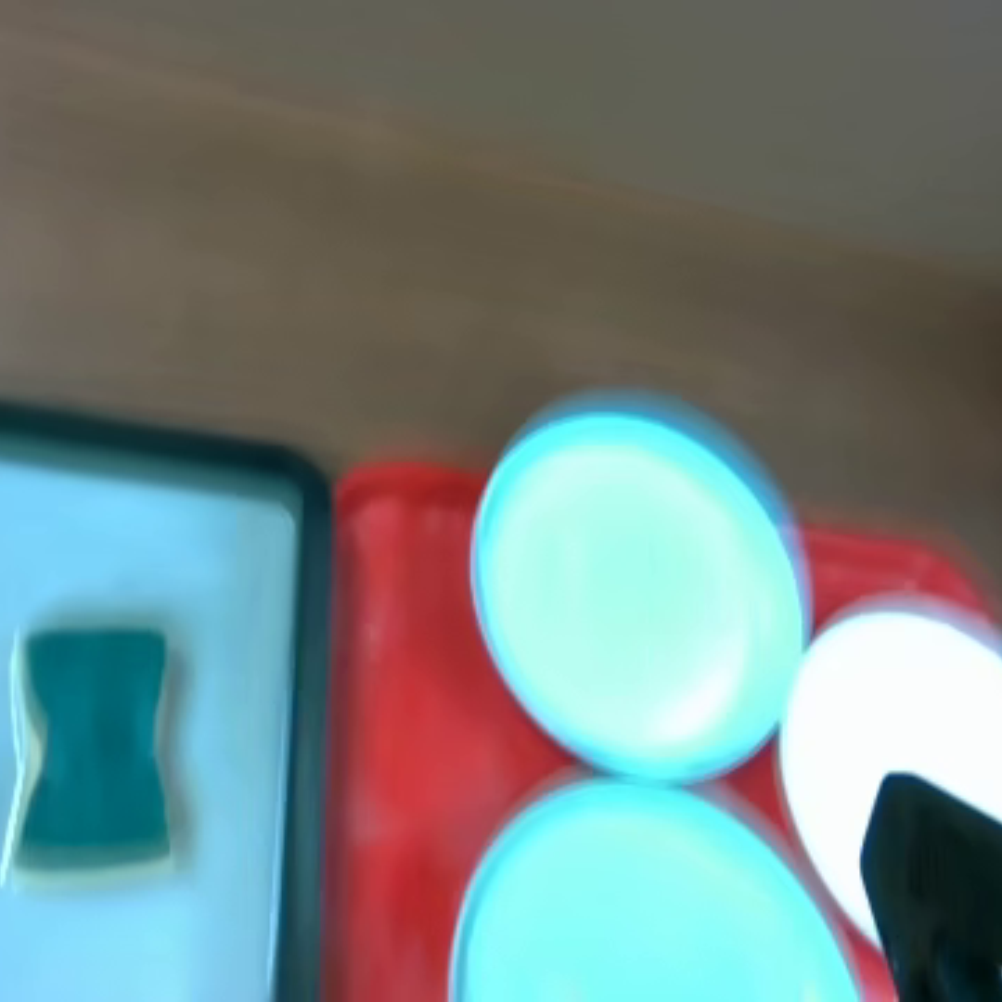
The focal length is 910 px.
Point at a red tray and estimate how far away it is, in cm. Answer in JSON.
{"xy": [443, 755], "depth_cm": 39.7}
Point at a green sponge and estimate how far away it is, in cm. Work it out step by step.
Pixel: (90, 672)
Opposite edges: (87, 630), (87, 875)
Apparent span = 875 - 630 = 245 px
Actual span ≈ 8.8 cm
Distance from the camera = focal length × actual span / apparent span = 910 × 8.8 / 245 = 32.7 cm
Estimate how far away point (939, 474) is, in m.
0.591
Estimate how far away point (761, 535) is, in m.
0.477
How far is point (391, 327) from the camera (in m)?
0.504
